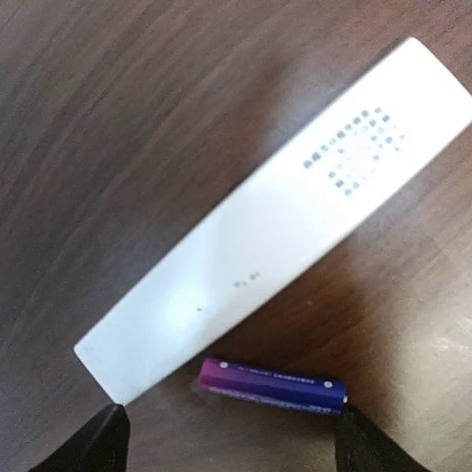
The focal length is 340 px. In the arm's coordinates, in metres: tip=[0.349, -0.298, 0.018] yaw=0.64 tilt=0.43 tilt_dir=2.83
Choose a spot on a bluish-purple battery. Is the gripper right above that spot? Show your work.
Bluish-purple battery: pixel (297, 392)
Spot straight below the gripper: (238, 409)
Error right in the picture ≈ 0.019 m
Error up in the picture ≈ 0.012 m
Picture right, in the arm's axes = (cos(yaw), sin(yaw)) = (cos(0.64), sin(0.64)) = (0.802, 0.597)
Picture up, in the arm's axes = (-sin(yaw), cos(yaw)) = (-0.597, 0.802)
Move = error right × picture right + error up × picture up = 0.019 × (0.802, 0.597) + 0.012 × (-0.597, 0.802) = (0.008, 0.021) m
Target = tip + move = (0.349, -0.298) + (0.008, 0.021) = (0.357, -0.277) m
Distance to move = √(0.008² + 0.021²) = 0.022 m
Lined up (within 0.02 m)? 0.022 ≥ 0.02, so no
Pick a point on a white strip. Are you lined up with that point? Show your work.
White strip: pixel (406, 109)
Spot straight below the gripper: (238, 409)
Error right in the picture ≈ 0.047 m
Error up in the picture ≈ 0.091 m
Picture right, in the arm's axes = (cos(yaw), sin(yaw)) = (cos(0.64), sin(0.64)) = (0.802, 0.597)
Picture up, in the arm's axes = (-sin(yaw), cos(yaw)) = (-0.597, 0.802)
Move = error right × picture right + error up × picture up = 0.047 × (0.802, 0.597) + 0.091 × (-0.597, 0.802) = (-0.017, 0.101) m
Target = tip + move = (0.349, -0.298) + (-0.017, 0.101) = (0.332, -0.197) m
Distance to move = √((-0.017)² + 0.101²) = 0.102 m
Lined up (within 0.02 m)? 0.102 ≥ 0.02, so no
